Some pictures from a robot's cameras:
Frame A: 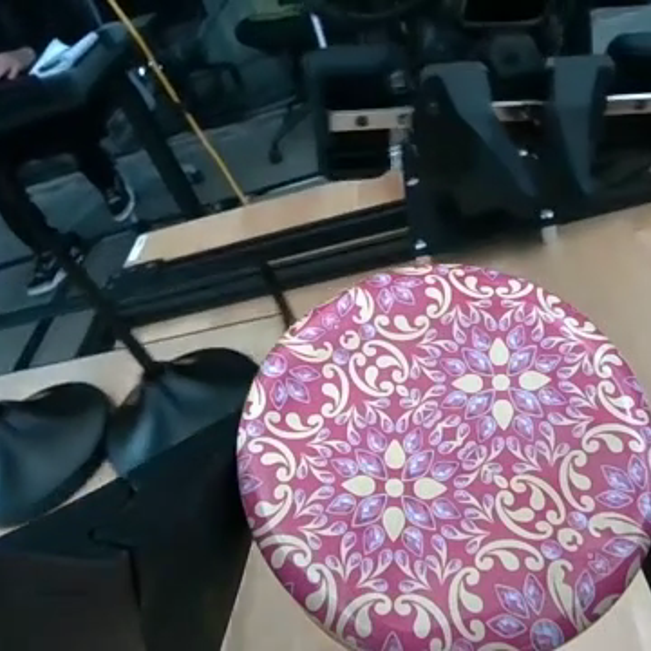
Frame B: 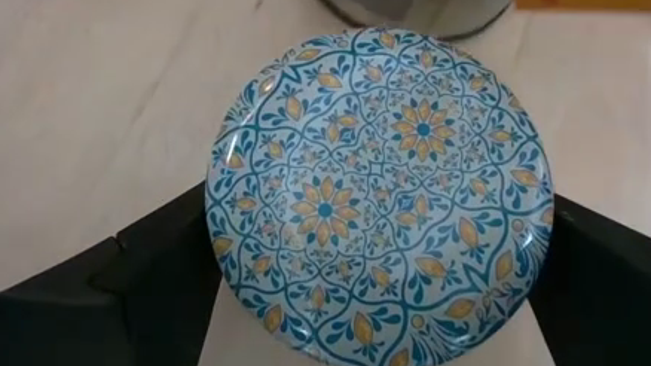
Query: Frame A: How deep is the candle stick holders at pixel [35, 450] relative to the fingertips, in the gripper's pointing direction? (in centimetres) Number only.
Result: 10.4
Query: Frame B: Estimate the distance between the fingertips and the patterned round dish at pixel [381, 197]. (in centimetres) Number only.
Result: 2.8
